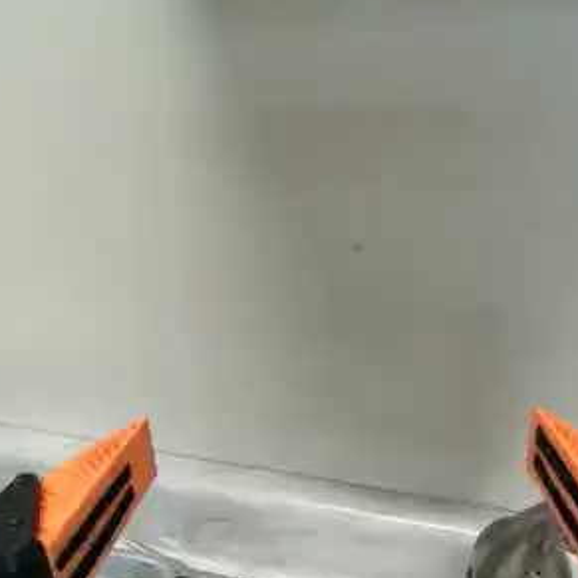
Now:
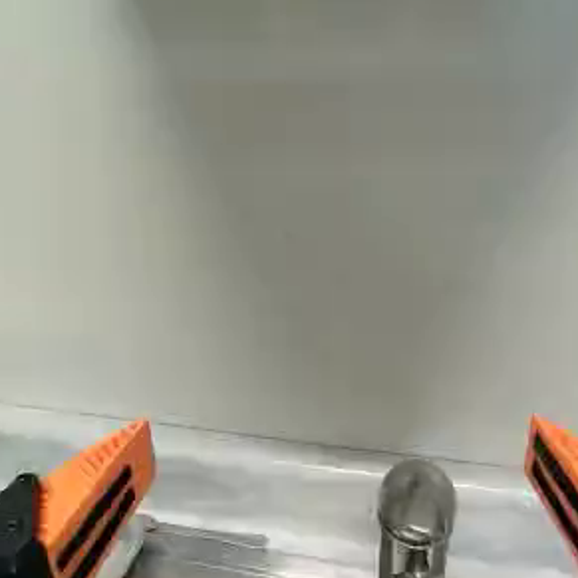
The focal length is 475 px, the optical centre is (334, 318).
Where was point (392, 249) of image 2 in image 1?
[483, 266]
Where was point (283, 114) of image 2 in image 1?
[365, 107]
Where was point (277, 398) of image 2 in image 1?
[331, 434]
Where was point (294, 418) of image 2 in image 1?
[350, 457]
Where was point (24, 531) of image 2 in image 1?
on the gripper
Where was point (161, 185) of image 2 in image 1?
[218, 190]
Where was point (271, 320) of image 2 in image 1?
[331, 346]
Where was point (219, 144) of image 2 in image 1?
[288, 142]
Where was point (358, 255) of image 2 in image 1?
[441, 272]
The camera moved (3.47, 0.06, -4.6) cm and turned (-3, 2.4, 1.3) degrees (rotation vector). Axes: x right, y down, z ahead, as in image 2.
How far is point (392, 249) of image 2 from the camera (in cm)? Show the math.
Match in image 1: (483, 266)
Lens distortion: small
Corrected for the turn = (483, 266) rotated by (3, -2.4, -1.3) degrees = (461, 238)
Disparity in x = 461 - 392 = 69 px
Pixels from centre = 461 - 334 = 127 px
Depth = (focal length · move right - pixels from centre · move ahead) / disparity = (475 · 3.47 - 127 · (-4.6)) / 69 = (1648.25 - (-584.2)) / 69 = 2232.45 / 69 = 32.4 cm
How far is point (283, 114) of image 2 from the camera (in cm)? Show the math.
Match in image 1: (365, 107)
Lens distortion: small
Corrected for the turn = (365, 107) rotated by (3, -2.4, -1.3) degrees = (340, 76)
Disparity in x = 340 - 283 = 57 px
Pixels from centre = 340 - 334 = 6 px
Depth = (focal length · move right - pixels from centre · move ahead) / disparity = (475 · 3.47 - 6 · (-4.6)) / 57 = (1648.25 - (-27.6)) / 57 = 1675.85 / 57 = 29.4 cm
